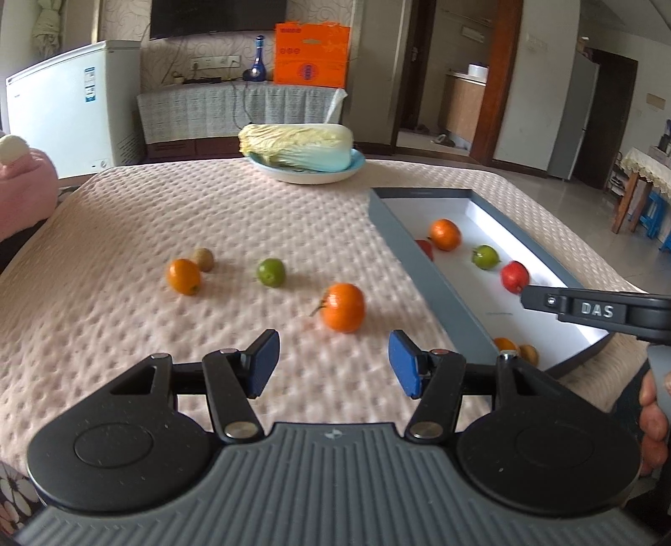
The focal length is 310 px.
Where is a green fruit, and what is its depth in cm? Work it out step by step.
Location: (271, 271)
Edges: (256, 272), (285, 272)
Size in the image = 285 - 256 = 29 px
True size ~ 2.6 cm
Distance from the camera = focal length * true size / size in the image = 310 * 2.6 / 29 = 27.8 cm
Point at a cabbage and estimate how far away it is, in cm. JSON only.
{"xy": [315, 146], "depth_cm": 48.0}
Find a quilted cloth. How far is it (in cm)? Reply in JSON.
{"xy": [87, 300], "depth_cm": 23.4}
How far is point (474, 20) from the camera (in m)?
2.569
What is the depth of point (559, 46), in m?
1.786
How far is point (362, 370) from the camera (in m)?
0.223
